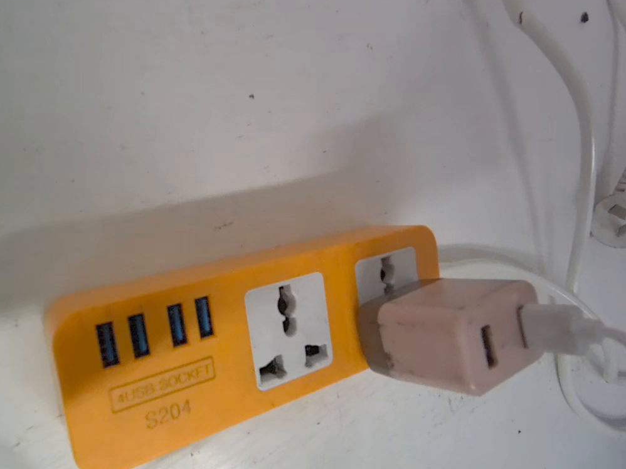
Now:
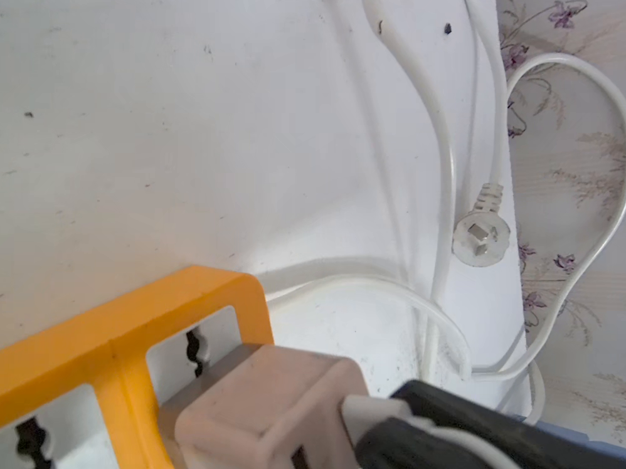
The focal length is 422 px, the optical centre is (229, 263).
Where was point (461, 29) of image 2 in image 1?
[599, 17]
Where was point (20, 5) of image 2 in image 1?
[250, 21]
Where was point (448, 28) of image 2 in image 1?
[585, 17]
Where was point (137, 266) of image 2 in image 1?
[317, 213]
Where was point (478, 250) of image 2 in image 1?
[620, 230]
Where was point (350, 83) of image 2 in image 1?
[487, 70]
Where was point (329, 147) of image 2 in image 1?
[468, 126]
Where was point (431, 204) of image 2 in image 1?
[567, 184]
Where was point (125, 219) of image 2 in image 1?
[309, 176]
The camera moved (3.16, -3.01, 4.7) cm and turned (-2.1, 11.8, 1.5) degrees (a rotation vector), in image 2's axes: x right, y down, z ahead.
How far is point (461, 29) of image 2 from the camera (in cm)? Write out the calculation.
In image 1: (599, 17)
Lens distortion: small, but non-square pixels can throw off triangulation
Depth by eye ~ 28.3 cm
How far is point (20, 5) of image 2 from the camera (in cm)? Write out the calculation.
In image 1: (250, 21)
Lens distortion: small, but non-square pixels can throw off triangulation
Depth by eye ~ 12.3 cm
